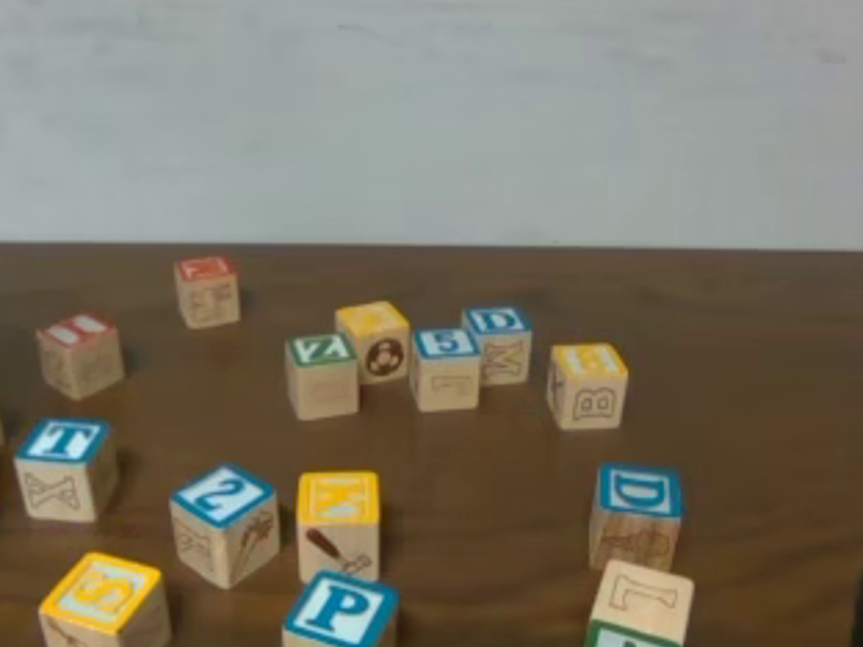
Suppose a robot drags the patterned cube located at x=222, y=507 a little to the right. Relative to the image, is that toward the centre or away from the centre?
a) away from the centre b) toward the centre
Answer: b
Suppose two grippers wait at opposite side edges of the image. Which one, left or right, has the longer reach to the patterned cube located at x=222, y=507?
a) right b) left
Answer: a
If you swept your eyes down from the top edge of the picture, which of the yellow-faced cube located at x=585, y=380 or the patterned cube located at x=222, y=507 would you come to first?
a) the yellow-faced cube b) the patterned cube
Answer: a
